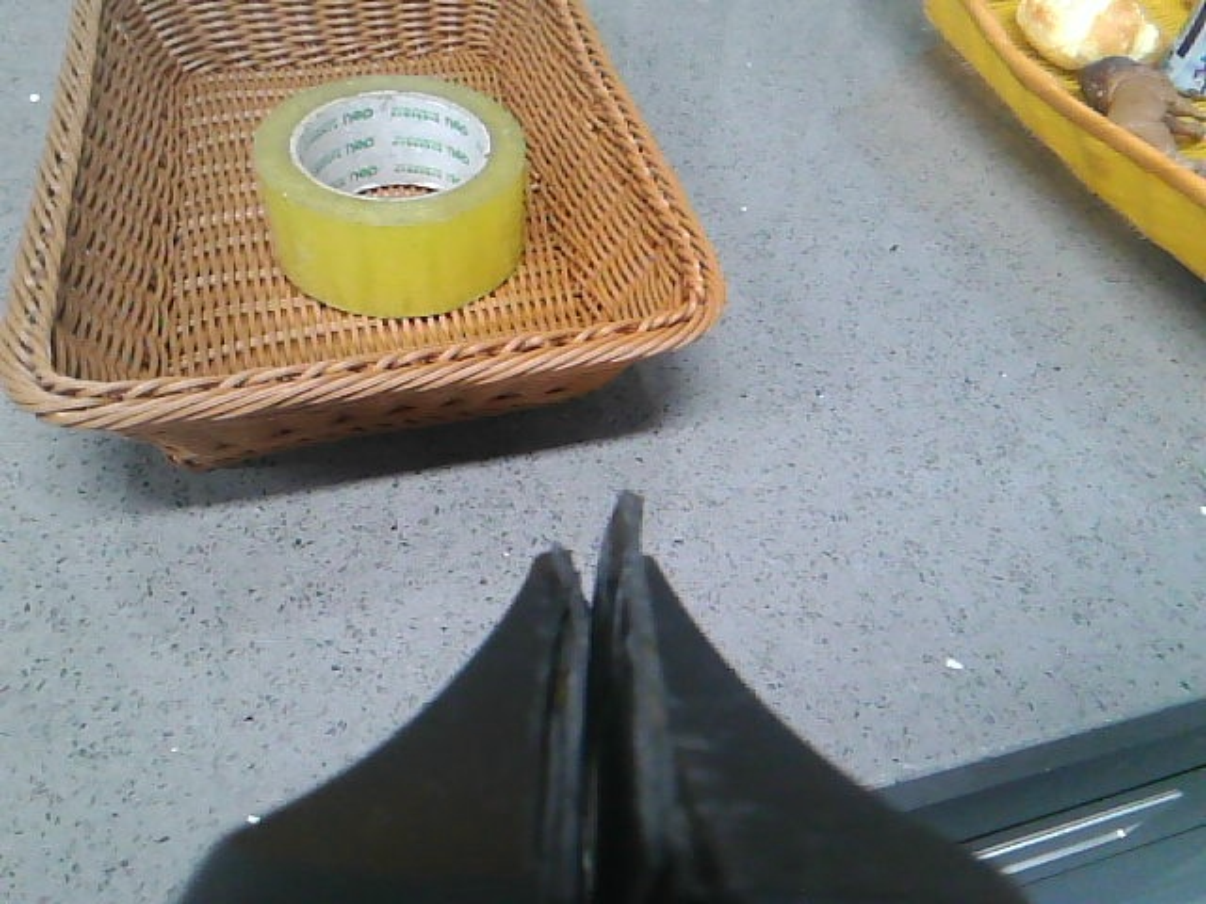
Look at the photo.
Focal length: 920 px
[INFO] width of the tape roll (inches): 4.1
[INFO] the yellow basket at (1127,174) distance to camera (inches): 17.3
